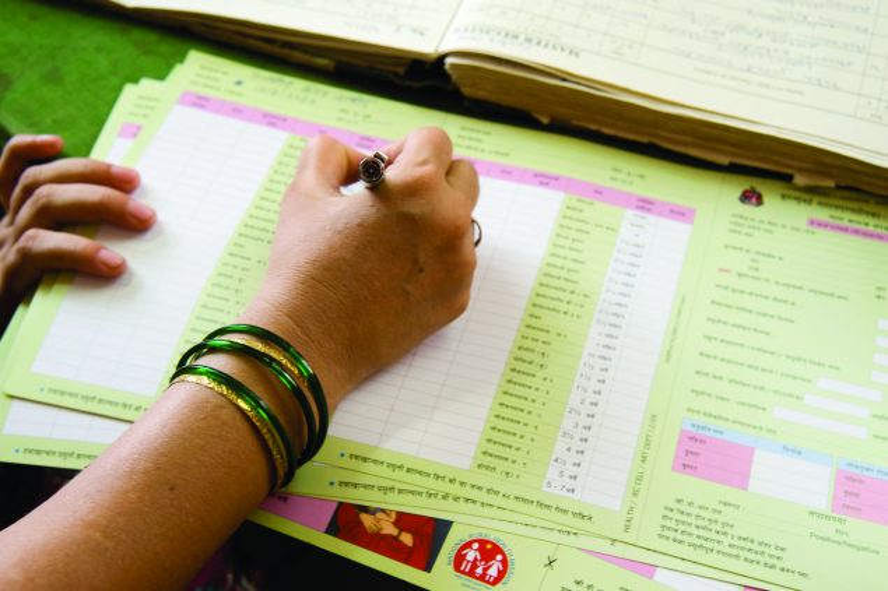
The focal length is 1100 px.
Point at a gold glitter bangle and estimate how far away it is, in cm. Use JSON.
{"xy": [245, 407], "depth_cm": 45.8}
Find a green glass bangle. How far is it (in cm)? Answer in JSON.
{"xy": [297, 362], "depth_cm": 47.2}
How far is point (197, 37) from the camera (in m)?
0.647
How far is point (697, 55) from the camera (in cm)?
58.0
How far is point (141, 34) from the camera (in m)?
0.650
